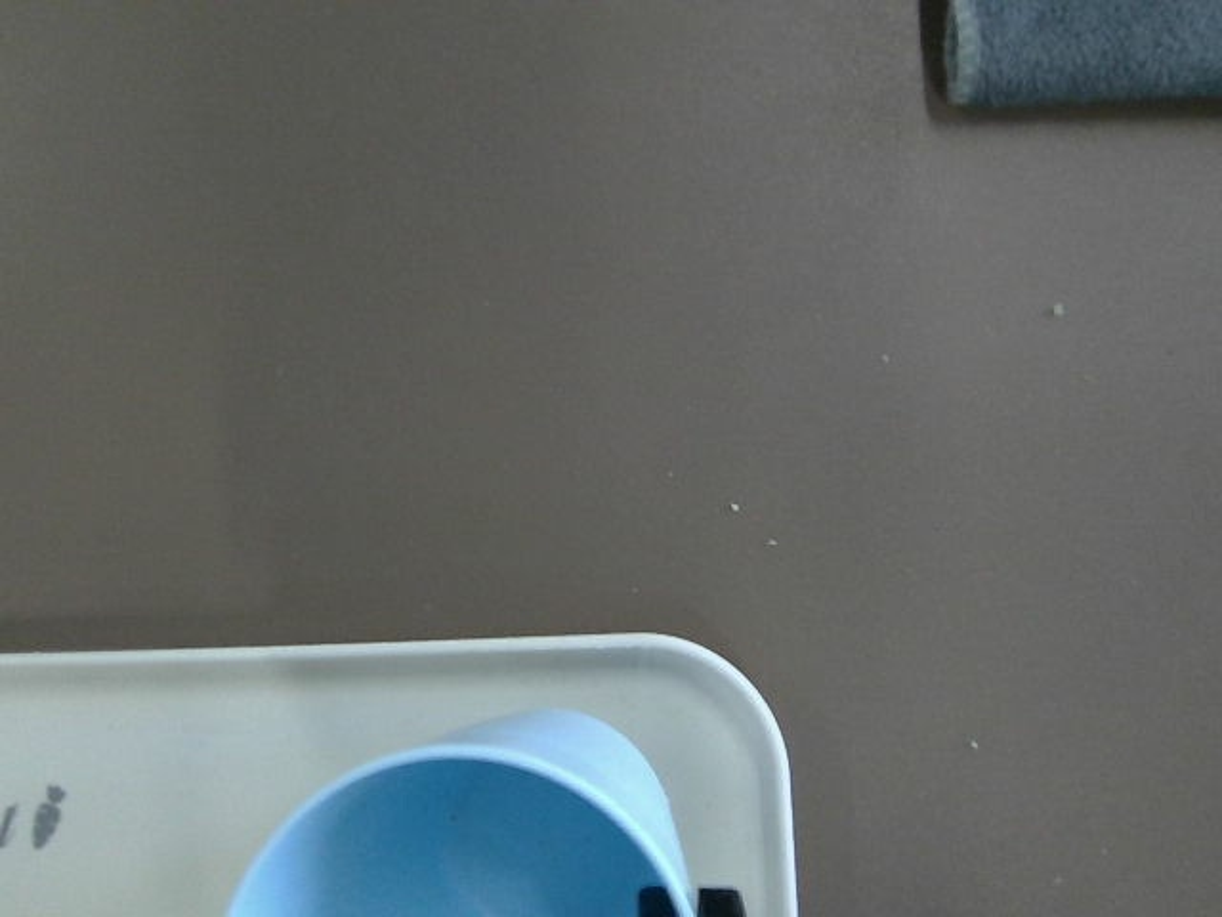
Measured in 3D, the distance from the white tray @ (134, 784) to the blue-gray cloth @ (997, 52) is 28.9 cm.
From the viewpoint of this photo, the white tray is 23.3 cm away.
